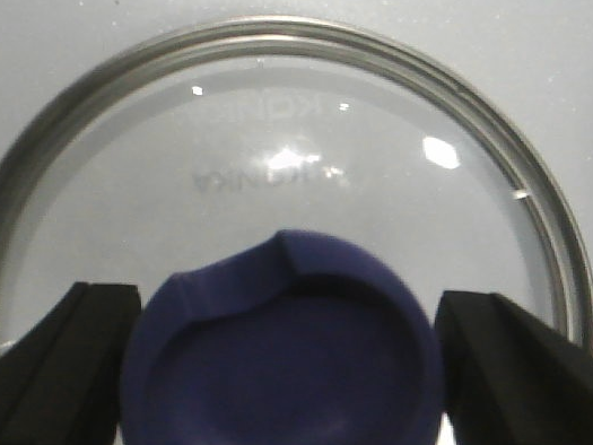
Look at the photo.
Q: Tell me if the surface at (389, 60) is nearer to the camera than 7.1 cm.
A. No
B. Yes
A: A
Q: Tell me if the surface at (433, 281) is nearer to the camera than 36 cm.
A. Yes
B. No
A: A
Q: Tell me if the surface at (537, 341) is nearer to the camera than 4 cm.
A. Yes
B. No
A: B
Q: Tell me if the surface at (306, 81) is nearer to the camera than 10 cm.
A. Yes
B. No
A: B
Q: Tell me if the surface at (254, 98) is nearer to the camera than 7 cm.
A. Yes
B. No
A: B
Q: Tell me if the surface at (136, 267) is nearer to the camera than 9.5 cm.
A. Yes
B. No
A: B
